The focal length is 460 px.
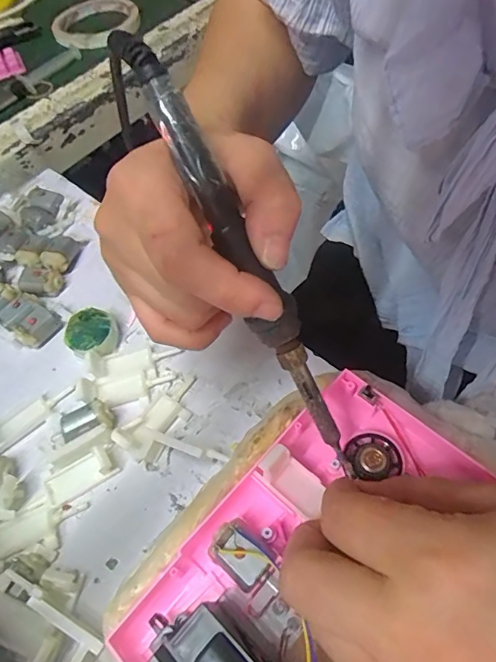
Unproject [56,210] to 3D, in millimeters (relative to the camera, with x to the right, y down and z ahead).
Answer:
(-156, -98, 383)

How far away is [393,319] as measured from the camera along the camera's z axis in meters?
0.33

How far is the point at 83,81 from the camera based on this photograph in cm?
47.3

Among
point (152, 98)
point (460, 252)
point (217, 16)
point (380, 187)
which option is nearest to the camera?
point (152, 98)

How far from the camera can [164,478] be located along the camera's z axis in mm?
268

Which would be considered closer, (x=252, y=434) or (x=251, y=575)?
(x=251, y=575)

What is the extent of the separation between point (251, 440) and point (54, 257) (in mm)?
215

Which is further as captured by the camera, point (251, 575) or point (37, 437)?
point (37, 437)

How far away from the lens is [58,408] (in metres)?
0.30

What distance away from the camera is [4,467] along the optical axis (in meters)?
0.27

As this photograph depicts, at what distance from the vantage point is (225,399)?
28.9cm

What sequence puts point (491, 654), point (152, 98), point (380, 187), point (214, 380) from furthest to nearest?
point (214, 380)
point (380, 187)
point (152, 98)
point (491, 654)

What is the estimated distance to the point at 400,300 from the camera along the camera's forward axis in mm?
328

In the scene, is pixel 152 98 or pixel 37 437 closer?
pixel 152 98

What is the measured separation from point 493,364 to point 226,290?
6.26 inches

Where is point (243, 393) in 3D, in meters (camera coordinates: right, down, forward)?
(-0.002, 0.039, 0.290)

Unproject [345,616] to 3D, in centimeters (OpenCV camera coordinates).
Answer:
(3.1, 9.1, 14.7)

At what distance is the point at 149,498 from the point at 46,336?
137 mm

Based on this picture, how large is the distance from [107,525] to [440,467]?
18.0 centimetres

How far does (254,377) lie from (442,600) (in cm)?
17.7

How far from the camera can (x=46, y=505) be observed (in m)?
0.26

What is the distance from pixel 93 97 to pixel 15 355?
0.910 ft

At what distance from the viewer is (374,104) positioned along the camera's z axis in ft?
0.81
